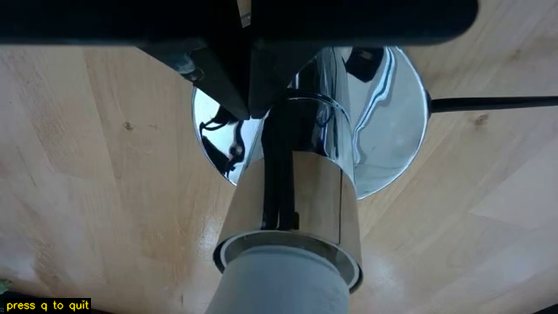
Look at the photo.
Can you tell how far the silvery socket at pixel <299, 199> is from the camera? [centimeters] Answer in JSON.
{"answer_cm": 8.2}
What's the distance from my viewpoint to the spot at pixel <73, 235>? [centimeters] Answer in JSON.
{"answer_cm": 26.6}
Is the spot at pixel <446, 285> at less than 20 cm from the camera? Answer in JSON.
{"answer": false}
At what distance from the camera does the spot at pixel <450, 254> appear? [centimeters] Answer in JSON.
{"answer_cm": 22.2}
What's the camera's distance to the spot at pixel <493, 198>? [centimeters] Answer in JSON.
{"answer_cm": 17.9}
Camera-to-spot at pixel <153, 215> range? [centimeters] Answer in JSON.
{"answer_cm": 22.8}
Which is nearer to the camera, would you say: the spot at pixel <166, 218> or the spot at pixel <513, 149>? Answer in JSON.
{"answer": "spot at pixel <513, 149>"}
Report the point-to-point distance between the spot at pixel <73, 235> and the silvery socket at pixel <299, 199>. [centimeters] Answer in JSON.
{"answer_cm": 27.9}
